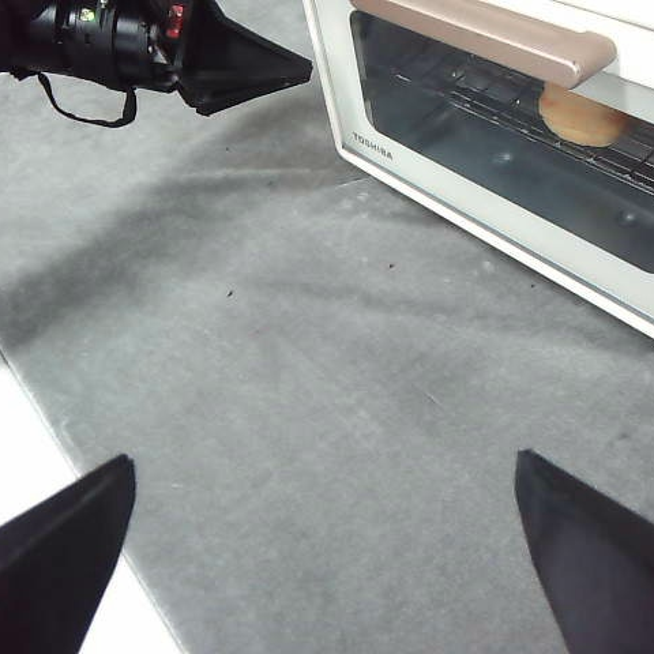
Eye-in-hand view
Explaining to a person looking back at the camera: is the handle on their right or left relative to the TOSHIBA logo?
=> Left.
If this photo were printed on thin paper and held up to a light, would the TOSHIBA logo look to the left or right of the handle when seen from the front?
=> Left.
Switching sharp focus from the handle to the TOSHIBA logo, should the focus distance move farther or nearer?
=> Farther.
